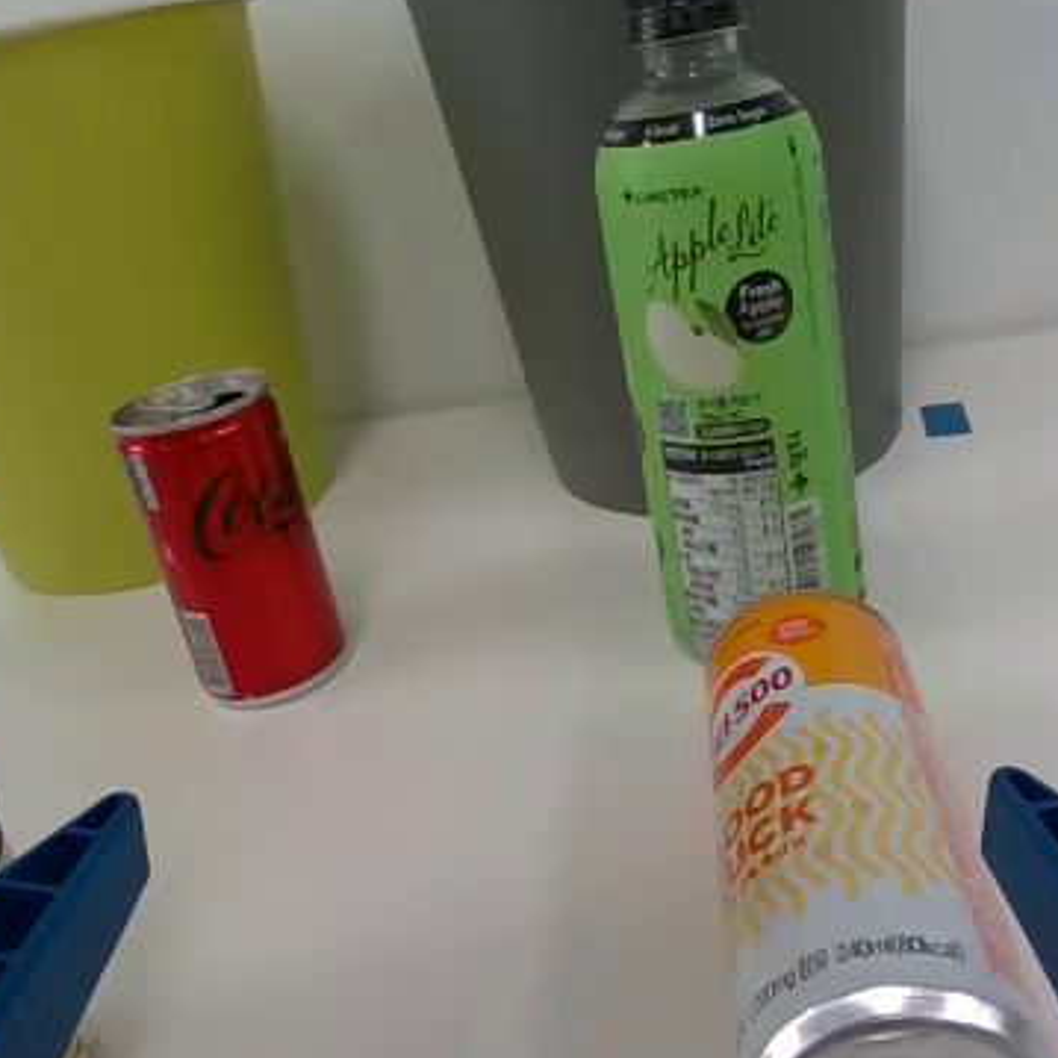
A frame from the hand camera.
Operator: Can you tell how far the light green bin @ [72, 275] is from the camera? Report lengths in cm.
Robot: 44.9 centimetres
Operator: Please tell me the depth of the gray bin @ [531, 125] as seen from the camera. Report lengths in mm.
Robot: 409 millimetres
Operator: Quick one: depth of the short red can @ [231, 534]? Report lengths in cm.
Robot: 36.7 centimetres
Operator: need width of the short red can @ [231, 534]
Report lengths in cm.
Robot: 5.0 centimetres
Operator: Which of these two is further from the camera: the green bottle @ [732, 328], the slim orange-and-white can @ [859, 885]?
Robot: the green bottle
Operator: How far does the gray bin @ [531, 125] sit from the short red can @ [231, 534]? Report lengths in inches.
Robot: 6.9 inches
